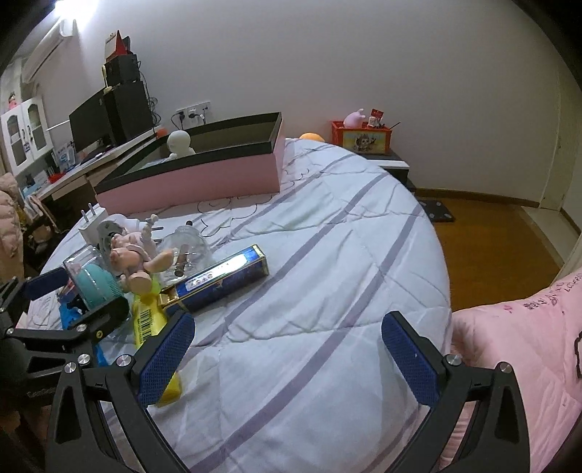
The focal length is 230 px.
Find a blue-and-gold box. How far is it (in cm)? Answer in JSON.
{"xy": [195, 293], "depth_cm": 13.4}
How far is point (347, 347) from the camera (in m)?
0.108
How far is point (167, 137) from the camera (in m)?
0.399
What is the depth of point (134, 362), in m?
0.061
